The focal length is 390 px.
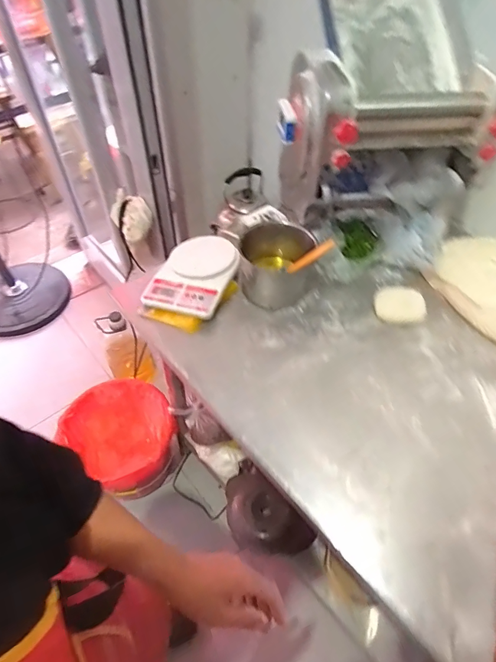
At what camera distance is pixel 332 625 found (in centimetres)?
103.0

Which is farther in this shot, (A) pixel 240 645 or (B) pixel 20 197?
(B) pixel 20 197

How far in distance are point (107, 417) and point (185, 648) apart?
67.4cm

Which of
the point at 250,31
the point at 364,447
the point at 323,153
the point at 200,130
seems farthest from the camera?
the point at 200,130

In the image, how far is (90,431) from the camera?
47.80 inches

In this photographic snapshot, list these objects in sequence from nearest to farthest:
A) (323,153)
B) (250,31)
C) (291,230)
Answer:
(323,153) < (291,230) < (250,31)

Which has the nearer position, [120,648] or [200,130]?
[120,648]

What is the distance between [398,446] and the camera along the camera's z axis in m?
0.616

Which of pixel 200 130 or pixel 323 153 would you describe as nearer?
pixel 323 153

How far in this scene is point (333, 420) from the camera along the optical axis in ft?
2.127

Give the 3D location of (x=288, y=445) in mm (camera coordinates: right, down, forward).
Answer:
(65, 184, 628)

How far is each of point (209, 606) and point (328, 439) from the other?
30.4 centimetres

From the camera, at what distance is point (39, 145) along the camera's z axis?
7.881 feet

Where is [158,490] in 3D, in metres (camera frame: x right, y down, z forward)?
(-0.297, 0.532, 1.307)

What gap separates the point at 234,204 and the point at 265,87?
0.468m

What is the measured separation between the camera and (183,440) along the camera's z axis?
1.226 metres

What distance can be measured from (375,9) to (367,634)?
1.417 meters

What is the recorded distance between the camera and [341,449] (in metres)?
0.616

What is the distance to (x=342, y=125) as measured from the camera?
2.049ft

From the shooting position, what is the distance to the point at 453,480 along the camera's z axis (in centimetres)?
58.4

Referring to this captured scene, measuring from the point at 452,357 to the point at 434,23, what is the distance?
2.156 feet

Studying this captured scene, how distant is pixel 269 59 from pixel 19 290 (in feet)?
4.456

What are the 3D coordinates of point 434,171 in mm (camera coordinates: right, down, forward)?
(399, -339, 840)
